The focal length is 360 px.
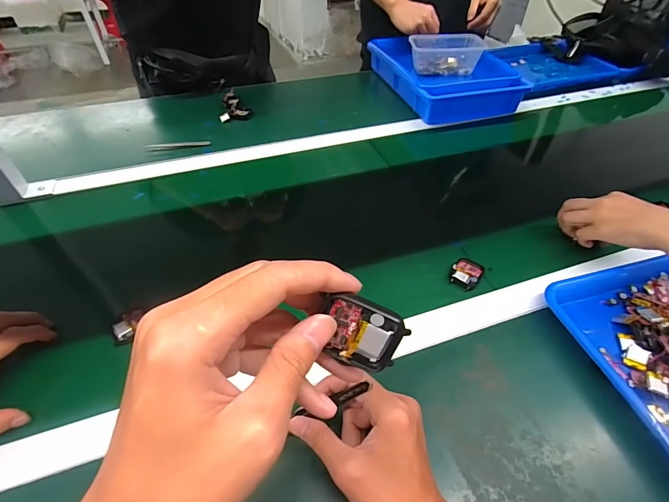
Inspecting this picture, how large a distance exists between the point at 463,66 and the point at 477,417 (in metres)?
0.770

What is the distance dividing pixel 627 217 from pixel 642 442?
9.57 inches

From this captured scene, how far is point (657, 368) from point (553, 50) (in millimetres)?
991

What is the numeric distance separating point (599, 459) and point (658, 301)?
0.219 m

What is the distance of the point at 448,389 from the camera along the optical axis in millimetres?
380

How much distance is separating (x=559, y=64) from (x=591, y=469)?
1025 millimetres

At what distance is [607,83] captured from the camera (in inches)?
35.40

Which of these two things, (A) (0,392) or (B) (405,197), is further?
(B) (405,197)

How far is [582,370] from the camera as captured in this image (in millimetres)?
398

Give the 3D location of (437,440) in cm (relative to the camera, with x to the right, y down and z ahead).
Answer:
(9.9, 18.2, 34.8)

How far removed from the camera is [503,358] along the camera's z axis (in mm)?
406

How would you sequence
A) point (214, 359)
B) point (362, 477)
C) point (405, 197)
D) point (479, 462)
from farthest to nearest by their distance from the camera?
1. point (405, 197)
2. point (479, 462)
3. point (362, 477)
4. point (214, 359)

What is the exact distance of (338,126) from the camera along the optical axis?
2.448 feet

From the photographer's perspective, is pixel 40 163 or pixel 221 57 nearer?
pixel 40 163

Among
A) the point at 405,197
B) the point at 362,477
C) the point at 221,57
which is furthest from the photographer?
the point at 405,197

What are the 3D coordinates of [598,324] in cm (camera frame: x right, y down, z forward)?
(31.3, 8.7, 43.0)

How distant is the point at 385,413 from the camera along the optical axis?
277 mm

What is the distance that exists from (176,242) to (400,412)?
1197 millimetres

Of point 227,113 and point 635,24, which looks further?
point 635,24

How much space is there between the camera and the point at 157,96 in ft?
2.802

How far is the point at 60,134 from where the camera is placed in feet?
2.328

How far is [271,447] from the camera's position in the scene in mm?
138

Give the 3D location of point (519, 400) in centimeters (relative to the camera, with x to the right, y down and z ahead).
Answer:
(19.0, 15.4, 37.1)
